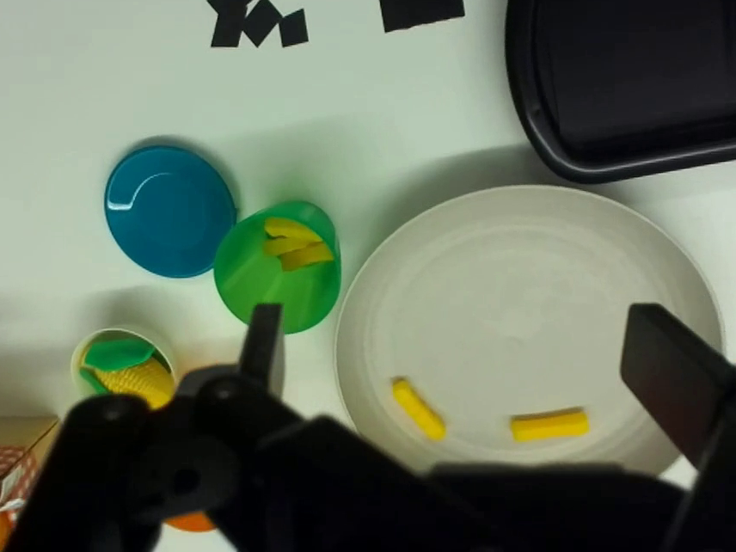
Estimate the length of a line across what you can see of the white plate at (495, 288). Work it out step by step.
Real size ~ 24.6 cm
Opposite edges: (339, 326), (721, 331)
Size in the image = sqrt((721 - 339)**2 + (331 - 326)**2) = 382 px
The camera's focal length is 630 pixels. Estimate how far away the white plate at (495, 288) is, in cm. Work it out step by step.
Depth = focal length * real size / size in the image = 630 * 24.6 / 382 = 40.6 cm
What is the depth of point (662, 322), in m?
0.14
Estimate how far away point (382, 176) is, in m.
0.43
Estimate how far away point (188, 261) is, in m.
0.46
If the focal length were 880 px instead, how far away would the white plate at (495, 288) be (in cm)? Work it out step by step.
Depth = focal length * real size / size in the image = 880 * 24.6 / 382 = 56.7 cm
